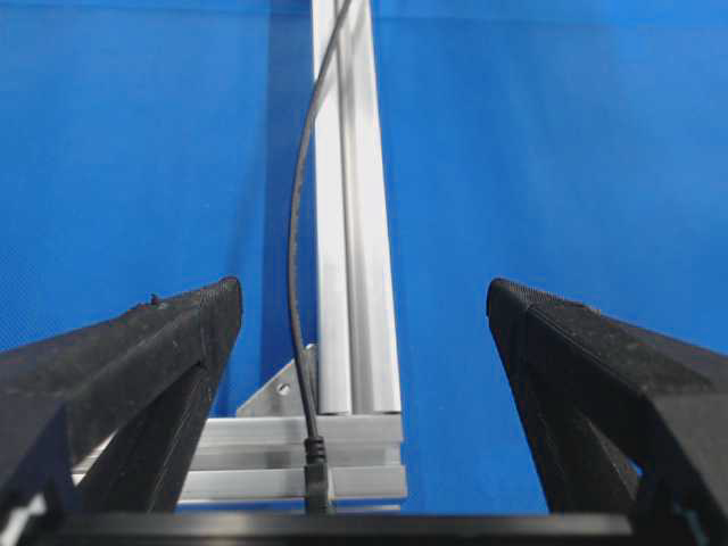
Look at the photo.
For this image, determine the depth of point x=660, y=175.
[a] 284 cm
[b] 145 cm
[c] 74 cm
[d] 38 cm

[d] 38 cm

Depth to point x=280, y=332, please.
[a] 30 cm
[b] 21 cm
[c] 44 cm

[a] 30 cm

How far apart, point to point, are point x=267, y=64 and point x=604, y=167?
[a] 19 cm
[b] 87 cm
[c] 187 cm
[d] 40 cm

[a] 19 cm

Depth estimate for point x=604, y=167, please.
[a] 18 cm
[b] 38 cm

[b] 38 cm

